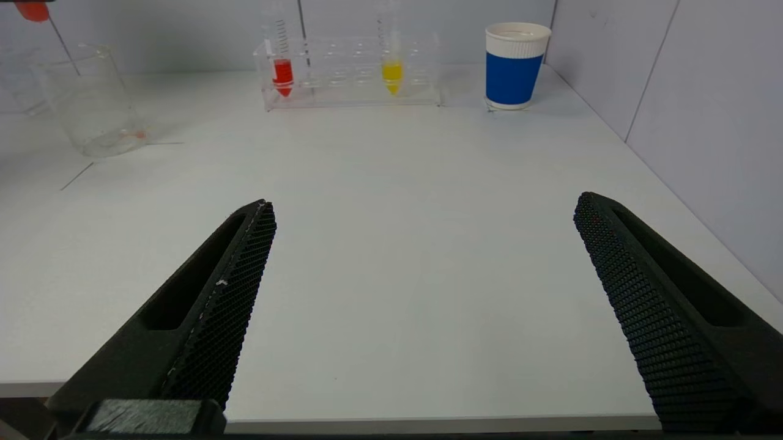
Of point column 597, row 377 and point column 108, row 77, point column 597, row 377 is lower.
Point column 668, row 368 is 0.138 metres above the table.
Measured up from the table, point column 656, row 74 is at 0.079 metres.
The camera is 0.213 metres above the table.
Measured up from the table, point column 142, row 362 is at 0.152 metres.
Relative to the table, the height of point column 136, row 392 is 0.153 metres.
